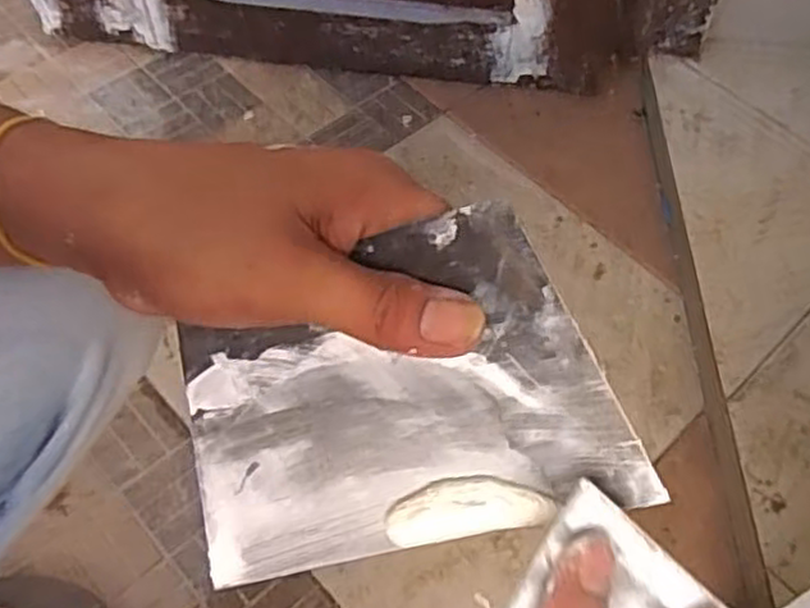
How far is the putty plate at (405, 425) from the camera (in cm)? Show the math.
Endpoints: (209, 576), (665, 486)
True size ~ 14.3 cm
Size in the image = sqrt((665 - 209)**2 + (576 - 486)**2) = 465 px
Focal length ~ 820 px
Distance from the camera = focal length * true size / size in the image = 820 * 14.3 / 465 = 25.2 cm
